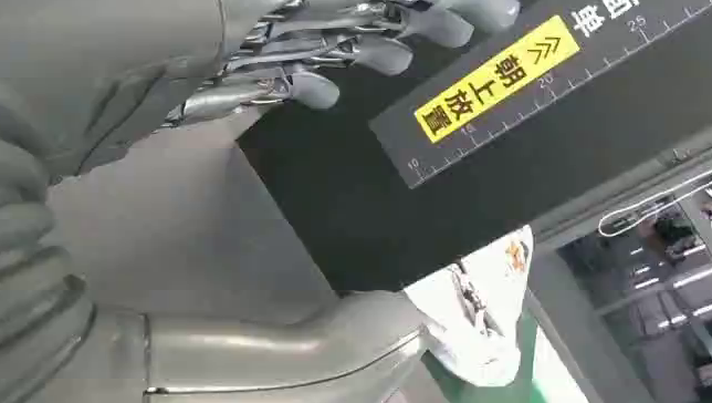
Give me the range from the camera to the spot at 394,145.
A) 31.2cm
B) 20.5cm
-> A
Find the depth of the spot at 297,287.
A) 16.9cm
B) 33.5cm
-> B
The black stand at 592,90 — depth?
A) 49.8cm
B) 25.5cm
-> B
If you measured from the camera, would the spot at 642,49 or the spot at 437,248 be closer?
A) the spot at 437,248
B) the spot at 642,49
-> B
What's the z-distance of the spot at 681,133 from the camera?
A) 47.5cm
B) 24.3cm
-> B
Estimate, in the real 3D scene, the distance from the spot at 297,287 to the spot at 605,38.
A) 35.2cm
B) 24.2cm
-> B
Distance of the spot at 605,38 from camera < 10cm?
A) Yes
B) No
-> B
